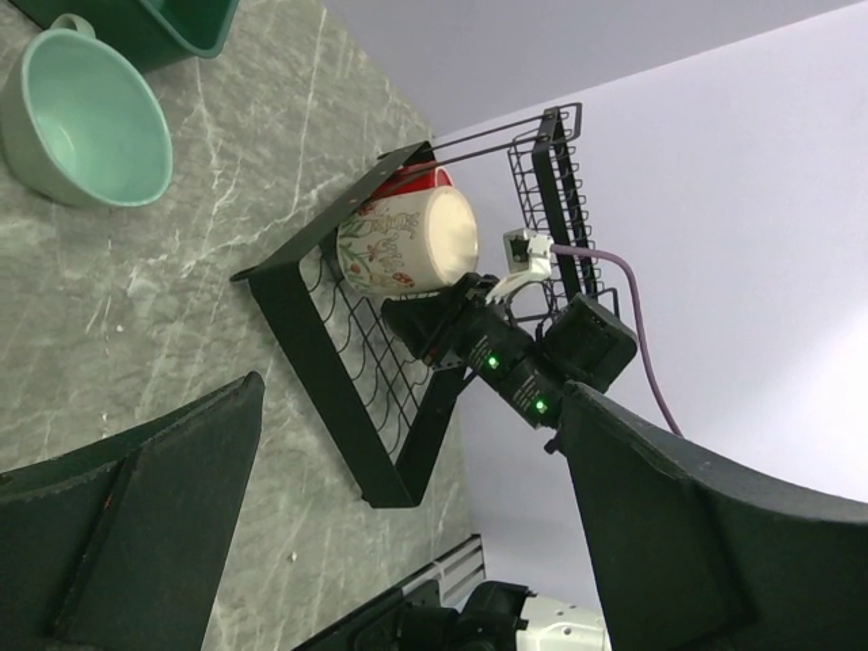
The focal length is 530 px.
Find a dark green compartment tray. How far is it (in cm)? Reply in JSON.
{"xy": [155, 33], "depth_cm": 31.6}
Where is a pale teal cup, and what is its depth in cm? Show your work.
Location: (83, 121)
Edge pixels: (29, 185), (139, 75)
Size in pixels = sqrt((139 - 29)^2 + (185 - 75)^2) = 156 px
Real size ≈ 9.0 cm
Depth = focal length * real size / size in pixels = 530 * 9.0 / 156 = 30.6 cm
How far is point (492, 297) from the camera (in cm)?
48.7
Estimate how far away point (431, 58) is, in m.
0.78
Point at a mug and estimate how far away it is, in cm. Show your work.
Location: (411, 243)
Edge pixels: (337, 257), (476, 231)
Size in pixels = sqrt((476 - 337)^2 + (257 - 231)^2) = 141 px
Real size ≈ 14.3 cm
Depth = focal length * real size / size in pixels = 530 * 14.3 / 141 = 53.8 cm
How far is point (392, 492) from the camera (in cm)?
52.3
